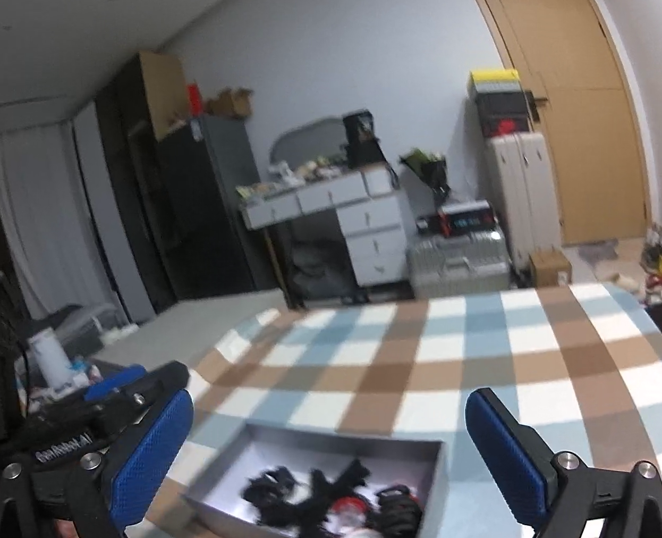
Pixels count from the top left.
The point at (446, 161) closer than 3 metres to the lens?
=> Yes
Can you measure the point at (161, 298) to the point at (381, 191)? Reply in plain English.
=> Straight-line distance, the point at (161, 298) to the point at (381, 191): 2.14 metres.
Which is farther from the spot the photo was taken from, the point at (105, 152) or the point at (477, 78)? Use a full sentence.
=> For the point at (105, 152) versus the point at (477, 78), the deeper object is the point at (105, 152).
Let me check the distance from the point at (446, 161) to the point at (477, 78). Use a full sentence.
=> The segment joining the point at (446, 161) and the point at (477, 78) has a length of 0.54 metres.
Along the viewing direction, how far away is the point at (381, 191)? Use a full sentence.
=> In camera coordinates, the point at (381, 191) has a depth of 1.70 metres.
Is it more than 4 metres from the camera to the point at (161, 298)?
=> No
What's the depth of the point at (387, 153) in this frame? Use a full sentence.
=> The z-distance from the camera to the point at (387, 153) is 2.01 metres.
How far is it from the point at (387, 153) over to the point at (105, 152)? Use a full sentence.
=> The vector from the point at (387, 153) to the point at (105, 152) has a length of 2.46 metres.
